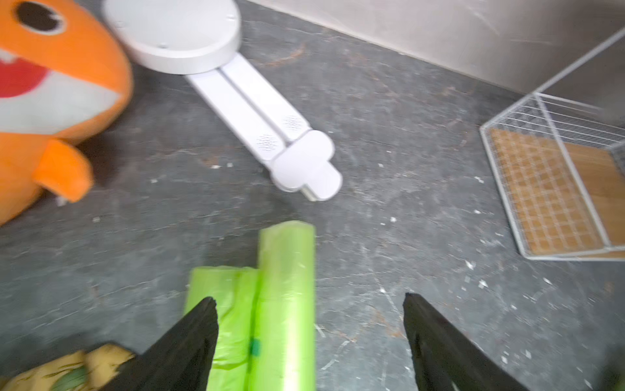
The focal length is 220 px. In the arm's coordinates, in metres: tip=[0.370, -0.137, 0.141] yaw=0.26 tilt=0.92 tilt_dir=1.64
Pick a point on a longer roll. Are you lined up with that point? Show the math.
Longer roll: pixel (288, 288)
Spot straight below the gripper: (284, 303)
Offset right in the image ≈ 0.003 m
Offset up in the image ≈ 0.011 m
Image right, in the arm's axes = (cos(yaw), sin(yaw)) = (cos(0.26), sin(0.26)) = (0.966, 0.257)
Image up, in the arm's axes = (-sin(yaw), cos(yaw)) = (-0.257, 0.966)
Move = offset right × image right + offset up × image up = 0.003 × (0.966, 0.257) + 0.011 × (-0.257, 0.966) = (0.000, 0.011) m
New position = tip + move = (0.370, -0.137) + (0.000, 0.011) = (0.370, -0.126) m
Length of the move = √(0.000² + 0.011²) = 0.011 m
Lined up (within 0.02 m)? 0.011 < 0.02, so yes
